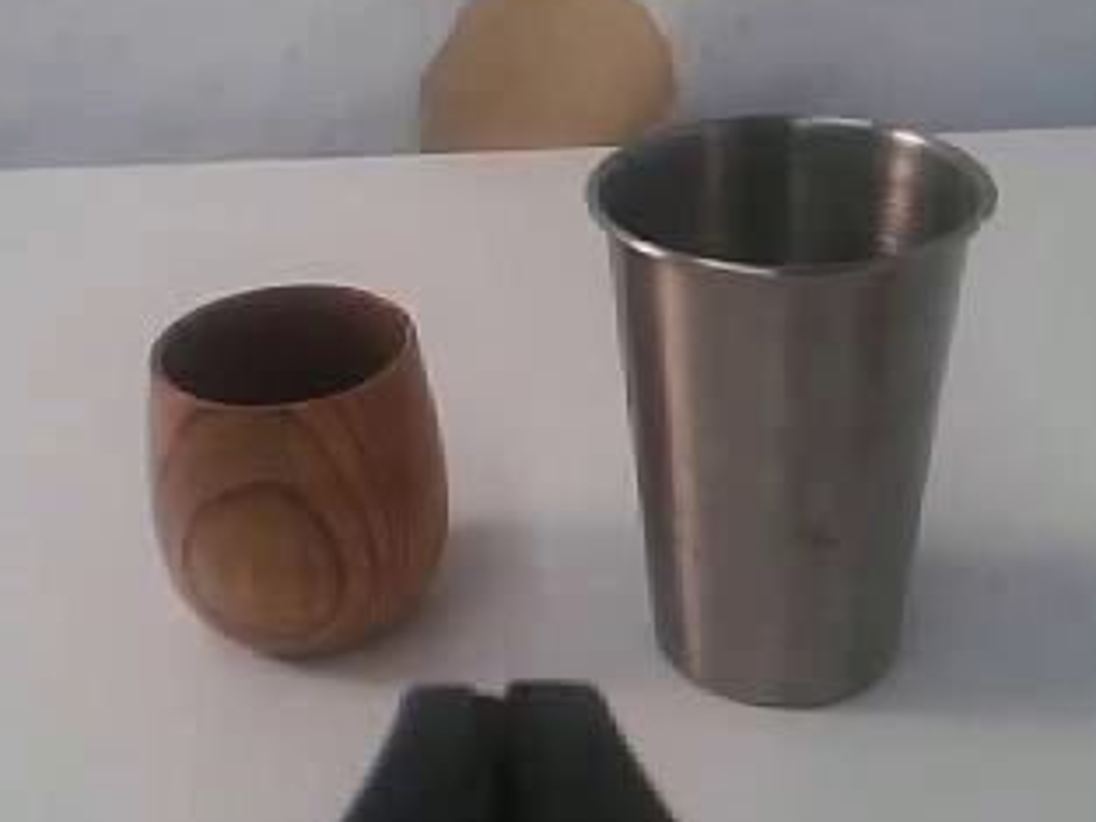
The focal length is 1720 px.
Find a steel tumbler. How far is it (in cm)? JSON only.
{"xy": [789, 404], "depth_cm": 35.3}
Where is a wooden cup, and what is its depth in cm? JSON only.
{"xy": [292, 463], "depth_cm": 38.1}
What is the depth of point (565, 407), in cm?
52.4
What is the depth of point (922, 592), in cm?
43.2
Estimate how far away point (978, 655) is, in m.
0.409
